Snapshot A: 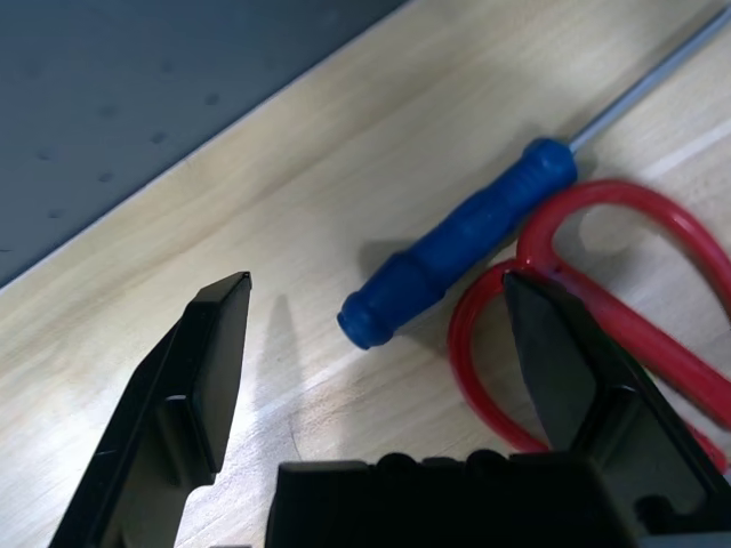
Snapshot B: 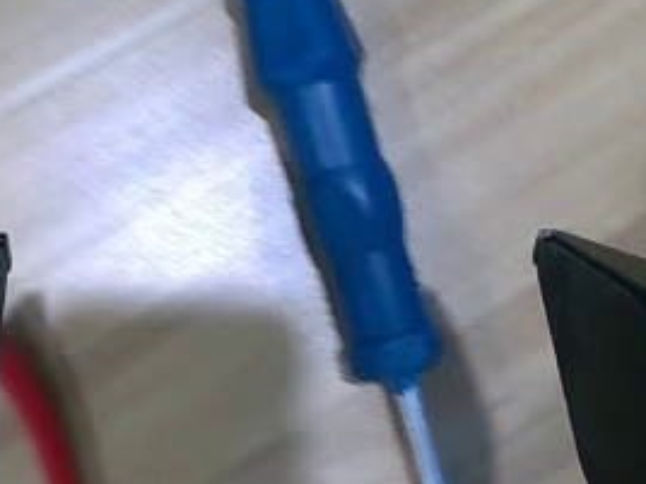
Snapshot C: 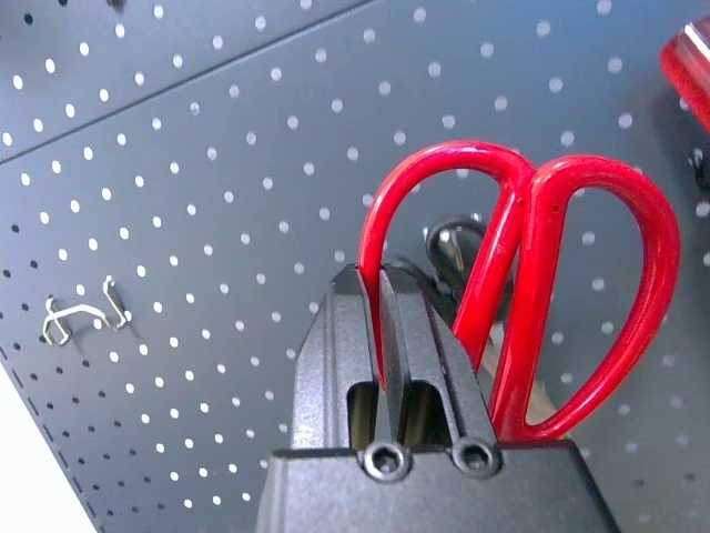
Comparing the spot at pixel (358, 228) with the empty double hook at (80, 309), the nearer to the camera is the spot at pixel (358, 228).
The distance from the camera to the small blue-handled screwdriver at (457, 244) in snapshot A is 0.133m.
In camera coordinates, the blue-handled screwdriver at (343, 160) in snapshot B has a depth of 0.180m.
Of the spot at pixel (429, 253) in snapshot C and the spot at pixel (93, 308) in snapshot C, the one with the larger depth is the spot at pixel (93, 308) in snapshot C.
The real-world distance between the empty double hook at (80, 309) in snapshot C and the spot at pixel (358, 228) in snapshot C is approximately 0.191m.
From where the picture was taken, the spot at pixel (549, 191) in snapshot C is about 0.144m away.
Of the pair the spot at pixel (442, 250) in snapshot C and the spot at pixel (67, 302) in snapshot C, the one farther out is the spot at pixel (67, 302) in snapshot C.
